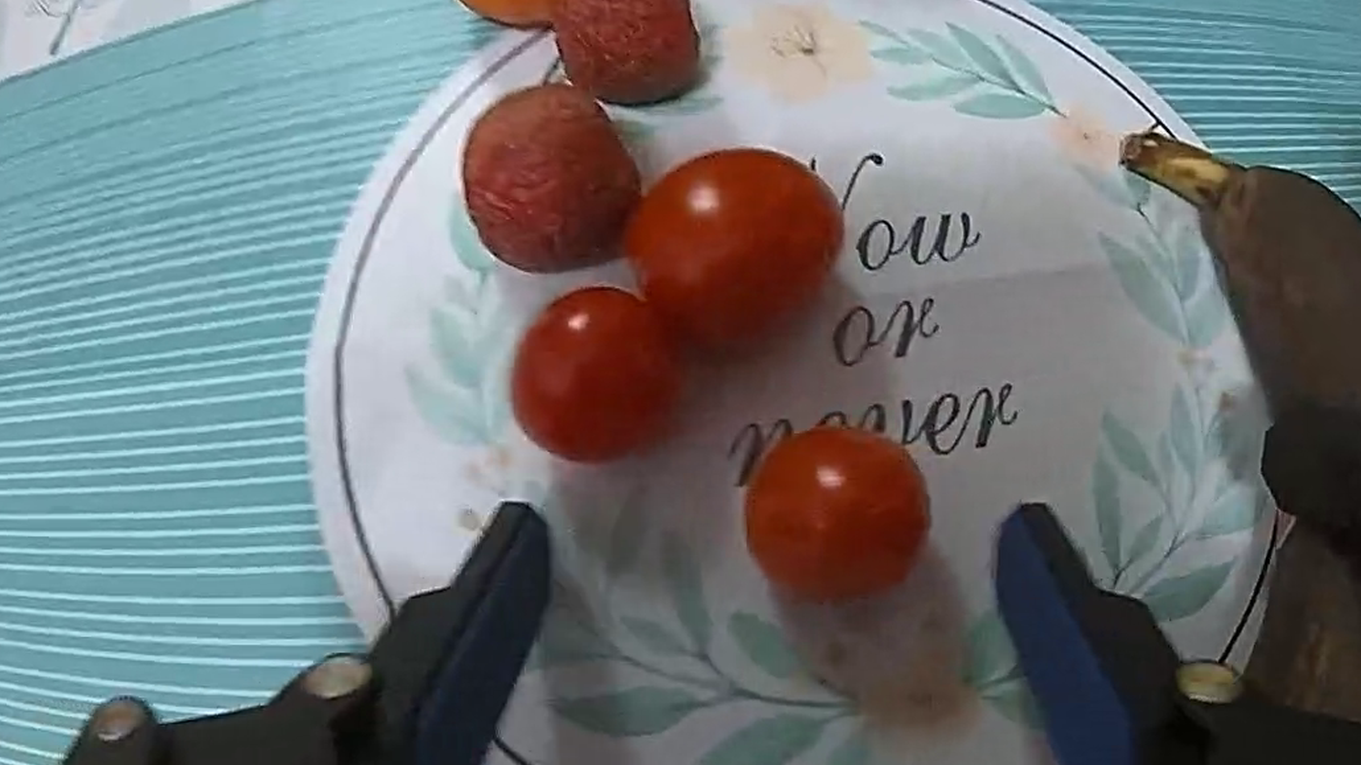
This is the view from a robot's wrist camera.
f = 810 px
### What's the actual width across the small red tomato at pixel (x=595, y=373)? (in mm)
Approximately 26 mm.

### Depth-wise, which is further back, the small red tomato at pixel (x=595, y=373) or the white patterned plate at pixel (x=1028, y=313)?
My answer is the white patterned plate.

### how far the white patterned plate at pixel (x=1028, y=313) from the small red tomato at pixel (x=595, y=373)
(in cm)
Just about 8.4 cm.

